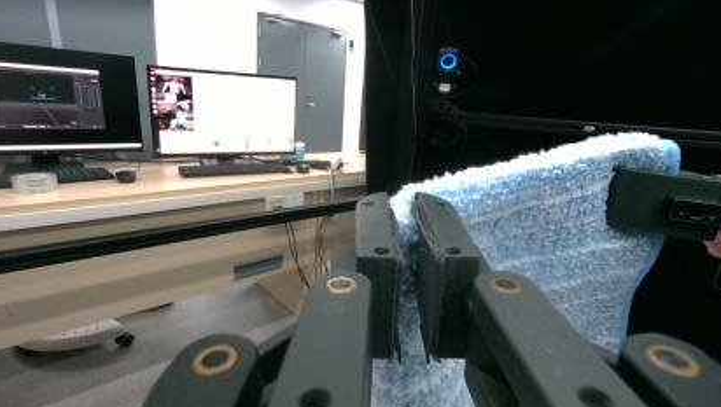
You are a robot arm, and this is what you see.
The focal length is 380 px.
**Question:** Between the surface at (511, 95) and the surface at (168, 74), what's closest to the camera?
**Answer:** surface at (511, 95)

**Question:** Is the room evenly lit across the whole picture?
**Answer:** No, the office area on the left is bright while the background on the right is very dark.

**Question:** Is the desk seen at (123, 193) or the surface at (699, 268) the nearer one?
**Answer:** surface at (699, 268)

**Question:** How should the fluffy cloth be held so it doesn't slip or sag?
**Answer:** Pinch it firmly at both ends.

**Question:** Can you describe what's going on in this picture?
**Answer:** A dark gripper in the foreground is pinching a fluffy light blue cloth, and another dark device holds the cloth on the right. Behind them is a long desk with two monitors, keyboards and mice, with grey double doors beyond. The right side of the background is mostly black.

